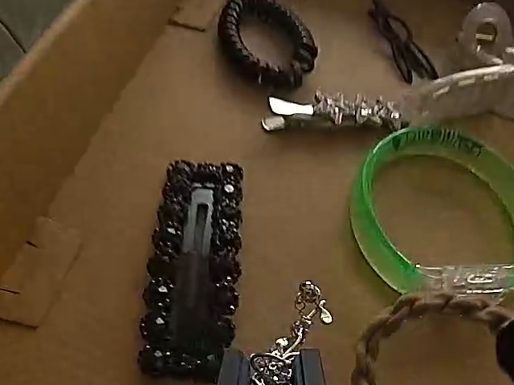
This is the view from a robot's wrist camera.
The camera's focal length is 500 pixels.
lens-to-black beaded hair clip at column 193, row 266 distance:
0.155m
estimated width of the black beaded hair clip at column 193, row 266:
0.029m
